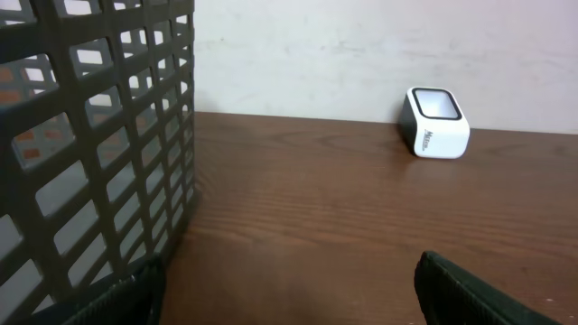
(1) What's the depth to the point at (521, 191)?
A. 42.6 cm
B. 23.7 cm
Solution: A
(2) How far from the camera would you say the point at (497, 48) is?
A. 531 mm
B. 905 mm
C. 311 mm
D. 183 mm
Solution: A
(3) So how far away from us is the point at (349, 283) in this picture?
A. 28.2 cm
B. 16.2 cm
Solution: A
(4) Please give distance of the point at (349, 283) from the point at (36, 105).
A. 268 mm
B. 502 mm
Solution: A
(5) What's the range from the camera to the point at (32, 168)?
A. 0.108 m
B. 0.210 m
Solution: A
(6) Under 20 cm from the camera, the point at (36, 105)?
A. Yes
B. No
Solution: A
